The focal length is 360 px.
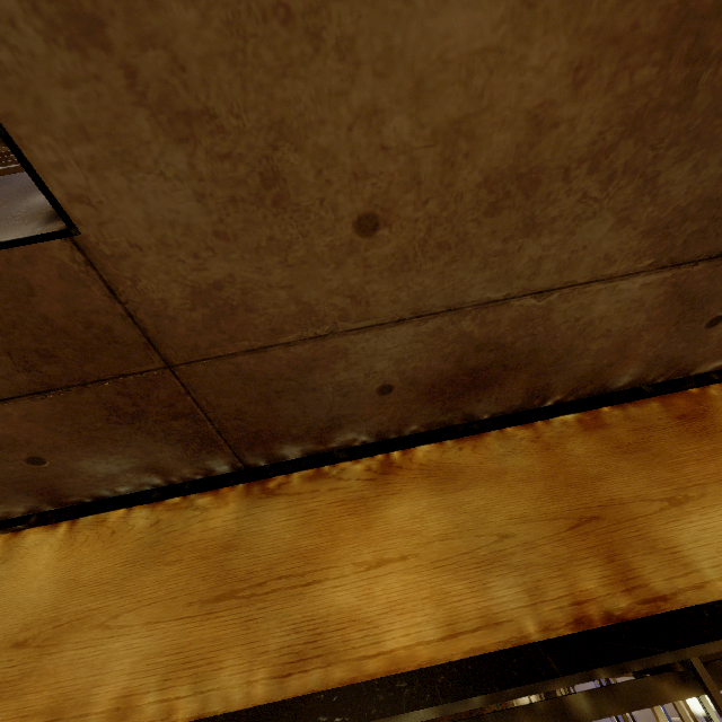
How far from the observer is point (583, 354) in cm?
162

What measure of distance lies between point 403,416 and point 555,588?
0.89 meters

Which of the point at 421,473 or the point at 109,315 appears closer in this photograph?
the point at 109,315

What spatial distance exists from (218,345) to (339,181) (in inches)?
26.5

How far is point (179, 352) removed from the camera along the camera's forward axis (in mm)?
1232

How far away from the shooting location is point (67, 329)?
110 cm

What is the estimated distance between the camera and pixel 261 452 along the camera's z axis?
1.76m

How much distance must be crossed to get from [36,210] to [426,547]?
5.86 ft

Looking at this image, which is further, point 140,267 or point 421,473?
point 421,473

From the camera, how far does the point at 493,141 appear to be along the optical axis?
3.00ft

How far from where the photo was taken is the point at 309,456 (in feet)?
6.07

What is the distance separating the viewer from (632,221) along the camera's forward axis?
3.79 feet

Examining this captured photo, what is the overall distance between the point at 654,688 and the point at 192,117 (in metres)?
2.38

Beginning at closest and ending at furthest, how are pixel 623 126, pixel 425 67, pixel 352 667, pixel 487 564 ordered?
1. pixel 425 67
2. pixel 623 126
3. pixel 352 667
4. pixel 487 564

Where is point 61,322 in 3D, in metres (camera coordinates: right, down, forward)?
(-0.89, -0.12, 1.08)

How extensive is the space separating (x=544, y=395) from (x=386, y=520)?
0.99 meters

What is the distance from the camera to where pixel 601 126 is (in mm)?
933

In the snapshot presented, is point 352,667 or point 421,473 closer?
point 352,667

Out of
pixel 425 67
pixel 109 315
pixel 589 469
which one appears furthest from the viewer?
pixel 589 469

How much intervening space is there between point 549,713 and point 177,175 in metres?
2.17

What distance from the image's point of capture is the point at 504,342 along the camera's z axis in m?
1.47

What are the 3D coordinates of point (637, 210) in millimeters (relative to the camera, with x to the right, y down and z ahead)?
(867, -471, 1130)

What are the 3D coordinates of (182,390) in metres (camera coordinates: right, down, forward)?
(-0.68, 0.11, 1.37)
